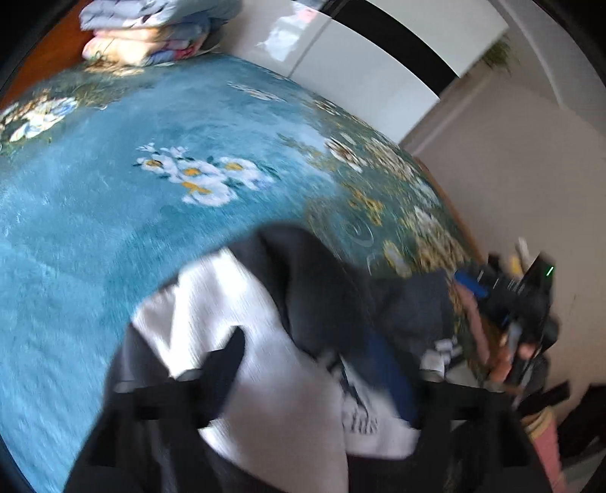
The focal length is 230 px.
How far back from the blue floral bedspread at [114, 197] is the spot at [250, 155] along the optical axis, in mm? 190
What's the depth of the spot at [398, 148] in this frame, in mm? 1298
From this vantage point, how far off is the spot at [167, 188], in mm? 264
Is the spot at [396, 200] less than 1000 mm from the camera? yes
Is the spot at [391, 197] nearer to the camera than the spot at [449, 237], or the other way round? spot at [391, 197]
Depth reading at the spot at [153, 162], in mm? 272
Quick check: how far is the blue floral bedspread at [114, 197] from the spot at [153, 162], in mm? 94
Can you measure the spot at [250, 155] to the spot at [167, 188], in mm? 190
